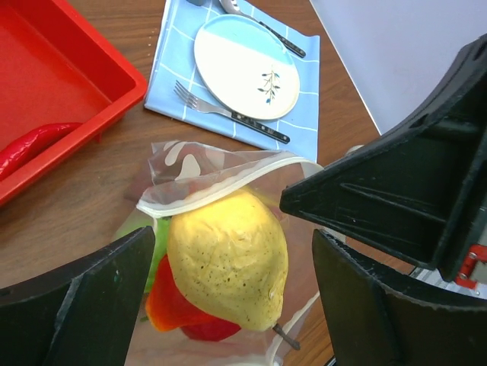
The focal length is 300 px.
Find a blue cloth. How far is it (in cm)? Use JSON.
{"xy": [183, 18], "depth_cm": 49.6}
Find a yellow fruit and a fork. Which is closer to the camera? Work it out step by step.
Yellow fruit: pixel (227, 248), depth ≈ 15.3 cm
Fork: pixel (192, 101), depth ≈ 45.9 cm
Comparison: 15.3 < 45.9
Answer: yellow fruit
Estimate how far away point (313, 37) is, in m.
0.639
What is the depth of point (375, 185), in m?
0.146
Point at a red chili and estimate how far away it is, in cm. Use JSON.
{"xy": [29, 145], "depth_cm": 31.5}
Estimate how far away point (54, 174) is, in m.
0.348
